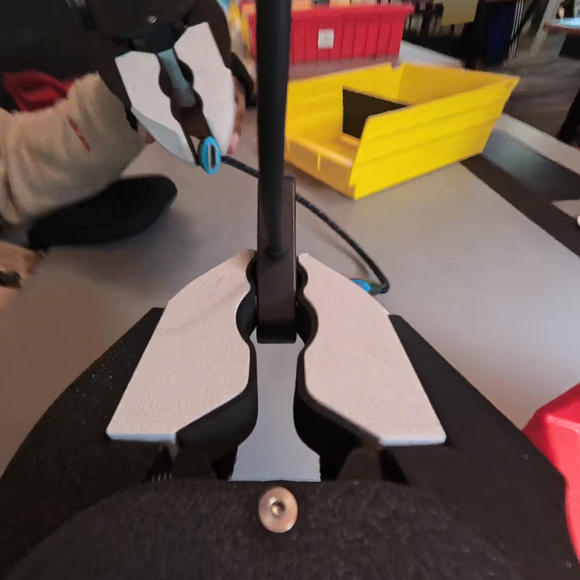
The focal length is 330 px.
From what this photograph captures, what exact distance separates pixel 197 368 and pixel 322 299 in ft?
0.139

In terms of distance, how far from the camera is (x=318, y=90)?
52.0 cm

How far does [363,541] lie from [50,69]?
131.8 cm

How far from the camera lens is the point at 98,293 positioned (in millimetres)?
318

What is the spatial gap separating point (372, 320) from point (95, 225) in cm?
37.6

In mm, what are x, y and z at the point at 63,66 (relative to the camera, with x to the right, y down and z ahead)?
(-689, -682, 955)

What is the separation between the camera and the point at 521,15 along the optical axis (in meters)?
2.772

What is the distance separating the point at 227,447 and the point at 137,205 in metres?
0.394

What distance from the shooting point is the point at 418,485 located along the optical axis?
2.30 inches

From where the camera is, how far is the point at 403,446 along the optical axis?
0.064m

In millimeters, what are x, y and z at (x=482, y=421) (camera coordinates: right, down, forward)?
(39, 26, 70)

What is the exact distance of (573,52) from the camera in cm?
166.4

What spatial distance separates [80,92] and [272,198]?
34.5 cm

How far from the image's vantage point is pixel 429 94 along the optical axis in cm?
56.3

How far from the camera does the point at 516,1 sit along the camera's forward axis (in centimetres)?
269.9

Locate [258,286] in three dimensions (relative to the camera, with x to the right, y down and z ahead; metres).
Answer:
(-0.010, -0.002, 0.107)

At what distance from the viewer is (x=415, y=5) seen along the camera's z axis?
10.288 feet
